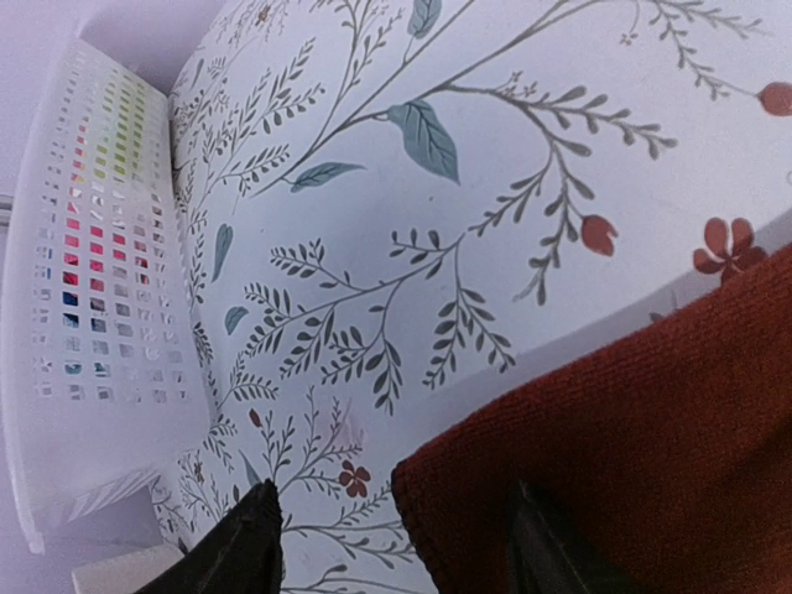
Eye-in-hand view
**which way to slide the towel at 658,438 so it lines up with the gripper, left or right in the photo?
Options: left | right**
left

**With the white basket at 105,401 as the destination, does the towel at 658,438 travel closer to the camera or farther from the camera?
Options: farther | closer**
farther

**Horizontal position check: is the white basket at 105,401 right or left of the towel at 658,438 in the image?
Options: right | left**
left

